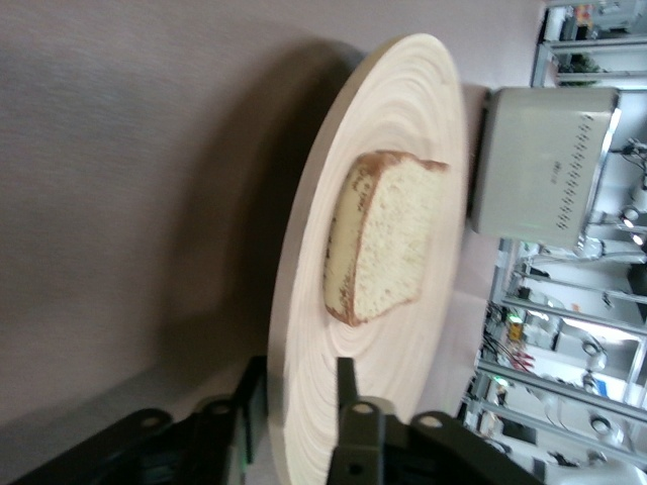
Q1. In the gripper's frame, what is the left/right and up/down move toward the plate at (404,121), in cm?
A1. right by 6.1 centimetres; up by 13.6 centimetres

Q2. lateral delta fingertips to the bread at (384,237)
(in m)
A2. right by 0.046 metres

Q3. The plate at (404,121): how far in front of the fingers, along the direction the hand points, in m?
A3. 0.105 metres

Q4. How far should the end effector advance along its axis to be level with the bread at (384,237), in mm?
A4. 86 millimetres

